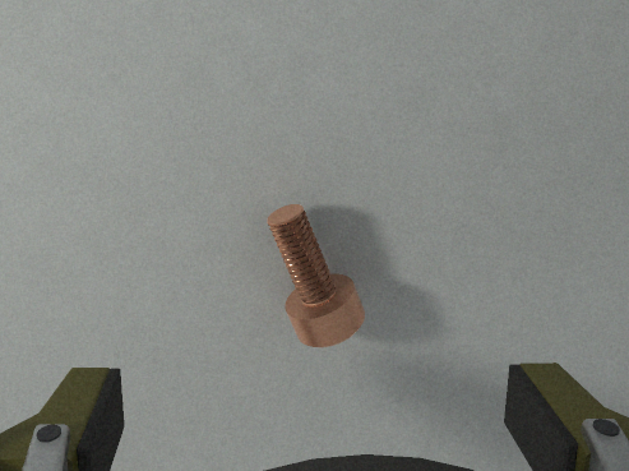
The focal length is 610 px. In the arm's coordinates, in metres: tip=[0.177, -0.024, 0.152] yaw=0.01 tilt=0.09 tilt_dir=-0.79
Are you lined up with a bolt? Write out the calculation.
Bolt: at (318, 295)
Spot straight below the gripper: (288, 282)
Offset right in the image ≈ 0.007 m
Offset up in the image ≈ 0.004 m
Image right, in the arm's axes = (cos(yaw), sin(yaw)) = (cos(0.01), sin(0.01)) = (1.000, 0.010)
Image up, in the arm's axes = (-sin(yaw), cos(yaw)) = (-0.010, 1.000)
Move = offset right × image right + offset up × image up = 0.007 × (1.000, 0.010) + 0.004 × (-0.010, 1.000) = (0.007, 0.004) m
Target = tip + move = (0.177, -0.024) + (0.007, 0.004) = (0.184, -0.020) m
Length of the move = √(0.007² + 0.004²) = 0.008 m
Lined up (within 0.02 m)? 0.008 < 0.02, so yes
